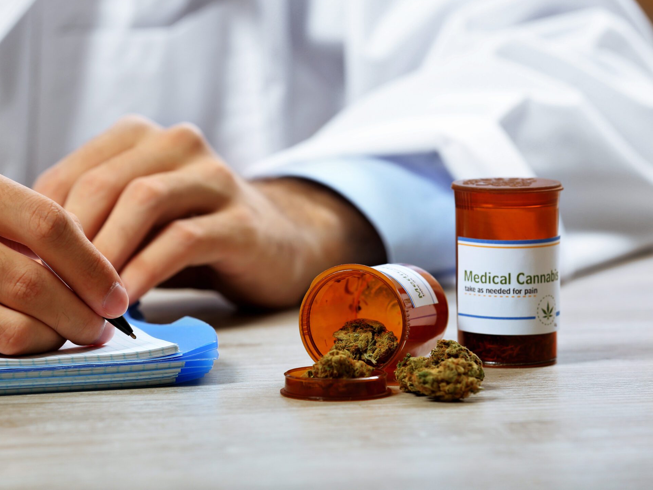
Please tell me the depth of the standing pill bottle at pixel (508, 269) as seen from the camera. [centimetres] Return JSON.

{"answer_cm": 44.8}

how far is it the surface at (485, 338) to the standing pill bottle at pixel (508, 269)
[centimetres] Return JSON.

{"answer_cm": 3.1}

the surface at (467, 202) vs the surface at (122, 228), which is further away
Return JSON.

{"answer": "surface at (122, 228)"}

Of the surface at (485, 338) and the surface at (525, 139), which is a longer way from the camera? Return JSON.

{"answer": "surface at (525, 139)"}

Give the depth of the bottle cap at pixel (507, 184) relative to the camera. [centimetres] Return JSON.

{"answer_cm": 46.3}

